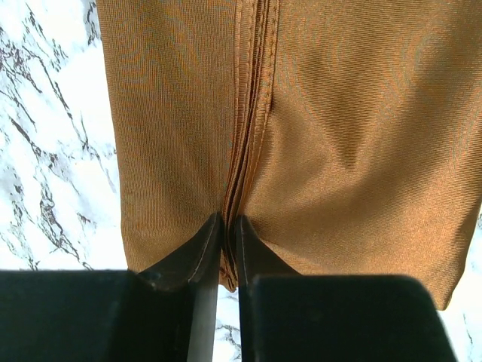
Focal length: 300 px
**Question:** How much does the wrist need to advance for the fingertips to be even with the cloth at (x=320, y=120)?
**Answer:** 2.3 cm.

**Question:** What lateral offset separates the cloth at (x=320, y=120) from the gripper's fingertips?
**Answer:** 4.0 cm to the right.

